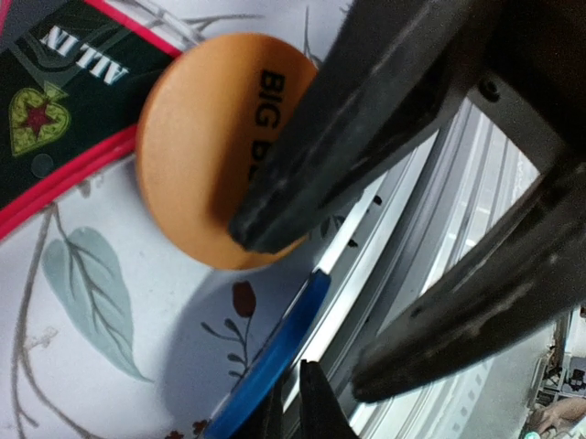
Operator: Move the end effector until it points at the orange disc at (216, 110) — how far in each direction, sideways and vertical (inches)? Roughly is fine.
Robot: Centering the claw on the orange disc at (216, 110) means moving it 1 inch to the left and 3 inches up.
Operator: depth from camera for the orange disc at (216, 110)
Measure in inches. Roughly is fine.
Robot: The camera depth at the orange disc at (216, 110) is 2 inches.
